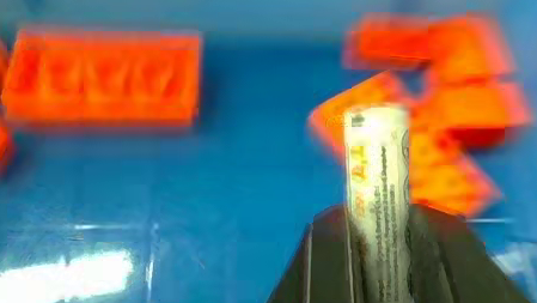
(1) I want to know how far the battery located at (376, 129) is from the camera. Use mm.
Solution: It's roughly 93 mm from the lens.
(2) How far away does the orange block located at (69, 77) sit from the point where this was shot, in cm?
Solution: It's about 16.5 cm away.
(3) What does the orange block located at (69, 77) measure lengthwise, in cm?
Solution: I'd say 6.6 cm.
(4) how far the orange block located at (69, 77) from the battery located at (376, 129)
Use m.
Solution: Roughly 0.124 m.
